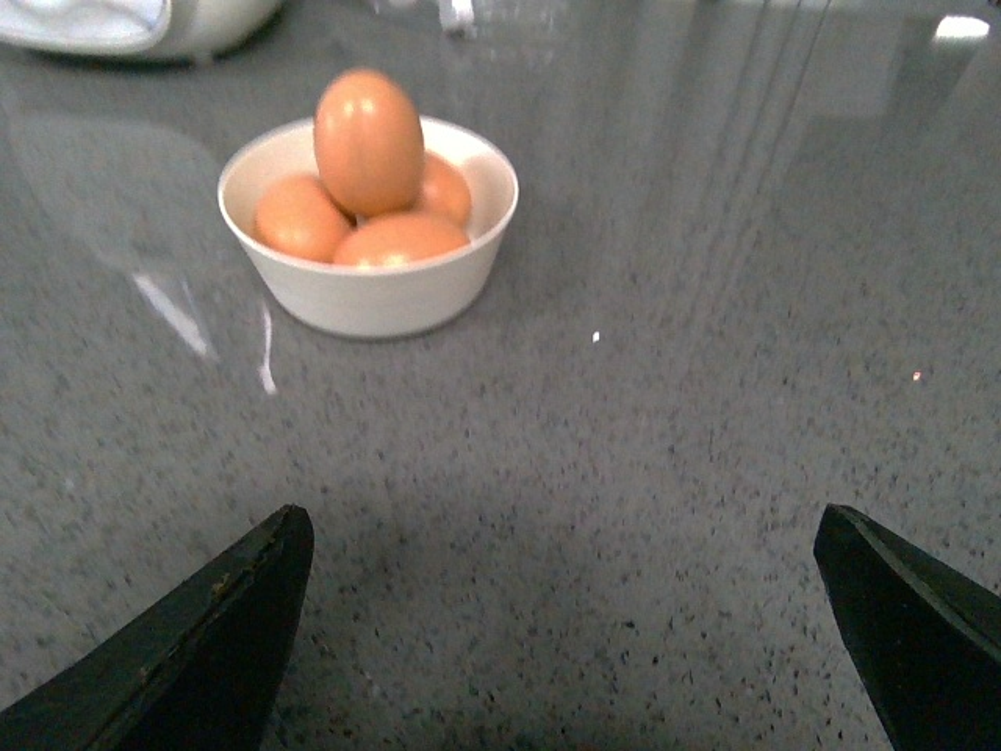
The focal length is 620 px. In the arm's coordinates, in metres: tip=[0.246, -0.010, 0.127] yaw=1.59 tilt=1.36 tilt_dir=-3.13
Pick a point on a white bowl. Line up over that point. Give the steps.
White bowl: at (366, 304)
Going straight down, the gripper lands at: (516, 730)
Offset right in the picture ≈ -0.056 m
Offset up in the picture ≈ 0.131 m
Picture right, in the arm's axes = (cos(yaw), sin(yaw)) = (cos(1.59), sin(1.59)) = (-0.019, 1.000)
Picture up, in the arm's axes = (-sin(yaw), cos(yaw)) = (-1.000, -0.019)
Move = offset right * picture right + offset up * picture up = -0.056 * (-0.019, 1.000) + 0.131 * (-1.000, -0.019) = (-0.130, -0.058) m
Goal = tip + move = (0.246, -0.010) + (-0.130, -0.058) = (0.116, -0.068) m
Length of the move = sqrt((-0.130)^2 + (-0.058)^2) = 0.142 m
Lined up to begin with (within 0.02 m)? 0.142 >= 0.02, so no
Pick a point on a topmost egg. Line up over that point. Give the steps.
Topmost egg: at (366, 125)
Going straight down, the gripper lands at: (516, 730)
Offset right in the picture ≈ -0.058 m
Offset up in the picture ≈ 0.171 m
Picture right, in the arm's axes = (cos(yaw), sin(yaw)) = (cos(1.59), sin(1.59)) = (-0.019, 1.000)
Picture up, in the arm's axes = (-sin(yaw), cos(yaw)) = (-1.000, -0.019)
Move = offset right * picture right + offset up * picture up = -0.058 * (-0.019, 1.000) + 0.171 * (-1.000, -0.019) = (-0.170, -0.061) m
Goal = tip + move = (0.246, -0.010) + (-0.170, -0.061) = (0.076, -0.071) m
Length of the move = sqrt((-0.170)^2 + (-0.061)^2) = 0.181 m
Lined up to begin with (within 0.02 m)? 0.181 >= 0.02, so no
